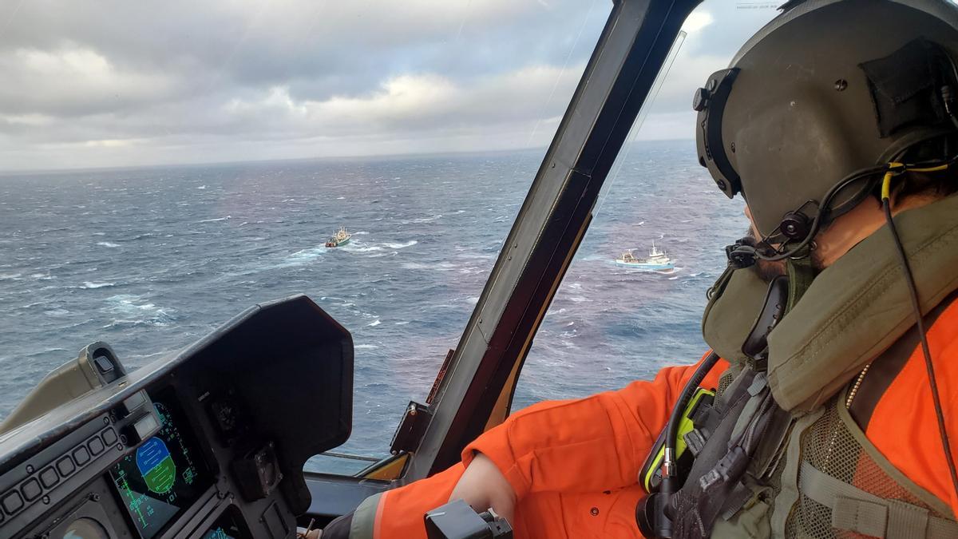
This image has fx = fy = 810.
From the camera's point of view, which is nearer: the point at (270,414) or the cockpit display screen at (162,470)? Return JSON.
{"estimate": "cockpit display screen at (162,470)"}
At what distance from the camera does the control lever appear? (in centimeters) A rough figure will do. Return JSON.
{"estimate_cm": 87}
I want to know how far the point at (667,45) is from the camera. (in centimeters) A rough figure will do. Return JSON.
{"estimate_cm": 126}
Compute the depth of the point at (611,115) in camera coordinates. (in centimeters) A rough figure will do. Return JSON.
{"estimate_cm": 131}
